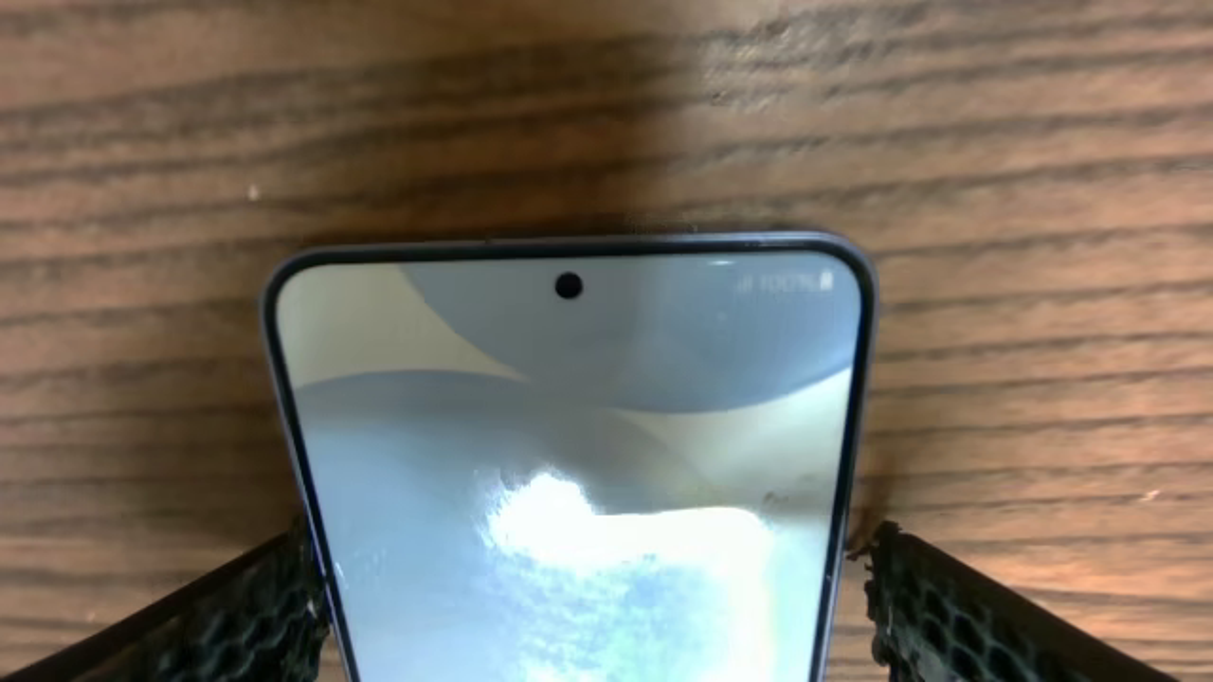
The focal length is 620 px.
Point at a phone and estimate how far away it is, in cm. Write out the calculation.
Pixel: (571, 404)
Endpoints: (294, 457), (853, 457)
Size in pixels = 853 - 294 = 559 px
Real size ≈ 7.8 cm
Depth = focal length · real size / size in pixels = 620 · 7.8 / 559 = 8.7 cm
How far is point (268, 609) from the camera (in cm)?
8.0
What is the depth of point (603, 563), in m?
0.091
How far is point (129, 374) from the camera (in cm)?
8.5
